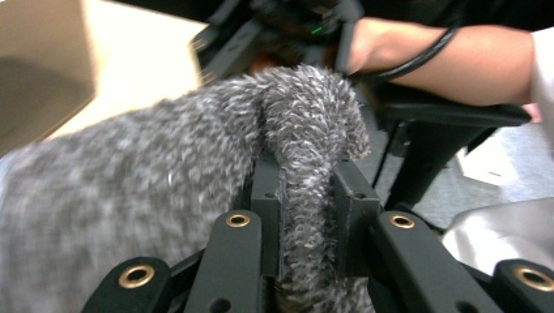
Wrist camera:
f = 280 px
Given 120 millimeters, is the spot at pixel column 209, row 137 nearer the camera than that? Answer yes or no.
Yes
Given 160 millimeters, is the spot at pixel column 521, row 121 nearer the camera than that? Answer yes or no.
No
Given 40 millimeters, is the spot at pixel column 119, row 185 nearer the camera than that? Answer yes or no.
No
Given 200 millimeters, is the spot at pixel column 536, row 238 nearer the camera than that? Answer yes or no.
No
